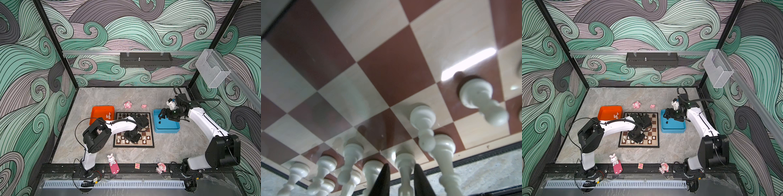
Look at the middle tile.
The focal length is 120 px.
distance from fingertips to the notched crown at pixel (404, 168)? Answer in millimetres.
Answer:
Approx. 5 millimetres
